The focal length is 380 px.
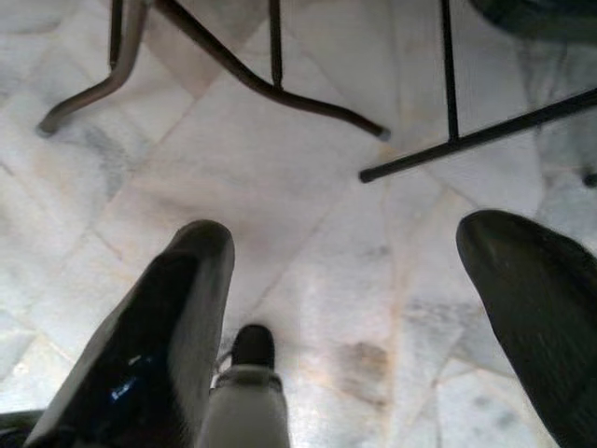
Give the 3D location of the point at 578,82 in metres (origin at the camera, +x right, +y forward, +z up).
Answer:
(0.560, 0.750, 0.281)

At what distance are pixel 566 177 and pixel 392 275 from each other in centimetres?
38.4

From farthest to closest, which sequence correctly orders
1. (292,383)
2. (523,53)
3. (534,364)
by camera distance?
(523,53), (292,383), (534,364)

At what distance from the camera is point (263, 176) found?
67.2 centimetres

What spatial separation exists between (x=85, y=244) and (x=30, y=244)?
3.75 inches

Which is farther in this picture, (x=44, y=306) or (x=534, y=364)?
(x=44, y=306)

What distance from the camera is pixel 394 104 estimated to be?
2.304ft

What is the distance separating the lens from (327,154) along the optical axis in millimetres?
681

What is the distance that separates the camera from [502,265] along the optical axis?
0.082 metres

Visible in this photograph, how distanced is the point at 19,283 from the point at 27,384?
0.166 m

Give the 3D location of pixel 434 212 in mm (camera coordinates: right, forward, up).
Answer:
(241, 673, 18)

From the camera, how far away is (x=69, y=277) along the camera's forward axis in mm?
642

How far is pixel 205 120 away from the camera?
2.247ft

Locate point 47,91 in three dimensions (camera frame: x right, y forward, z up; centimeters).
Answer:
(-46.8, 69.2, 24.2)

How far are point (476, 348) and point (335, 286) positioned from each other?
0.264m

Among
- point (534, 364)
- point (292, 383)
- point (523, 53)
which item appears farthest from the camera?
point (523, 53)

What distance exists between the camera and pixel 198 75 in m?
0.696

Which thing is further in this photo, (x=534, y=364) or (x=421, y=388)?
(x=421, y=388)

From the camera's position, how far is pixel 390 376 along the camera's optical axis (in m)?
0.633

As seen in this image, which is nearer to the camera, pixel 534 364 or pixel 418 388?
pixel 534 364

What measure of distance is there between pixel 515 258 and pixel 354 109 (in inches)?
25.89

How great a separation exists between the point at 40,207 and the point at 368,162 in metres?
0.589

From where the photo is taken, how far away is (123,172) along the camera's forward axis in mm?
671
